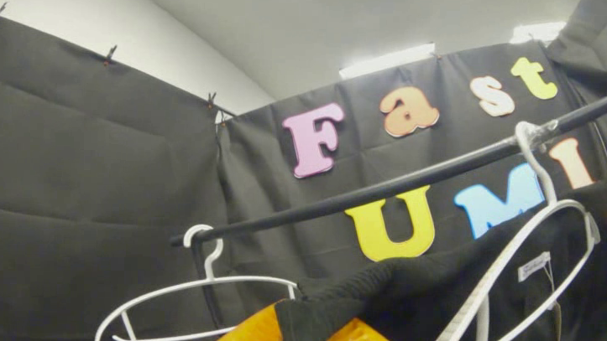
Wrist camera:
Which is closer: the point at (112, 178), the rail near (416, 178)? The rail near (416, 178).
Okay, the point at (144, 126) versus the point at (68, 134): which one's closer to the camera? The point at (68, 134).
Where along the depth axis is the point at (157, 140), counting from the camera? About 1051mm.
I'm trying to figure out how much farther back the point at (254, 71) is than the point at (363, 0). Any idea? About 859mm.
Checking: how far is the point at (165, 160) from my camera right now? About 1054mm.
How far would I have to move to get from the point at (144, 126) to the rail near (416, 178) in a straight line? About 1119mm.
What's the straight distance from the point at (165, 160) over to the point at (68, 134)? About 463mm.
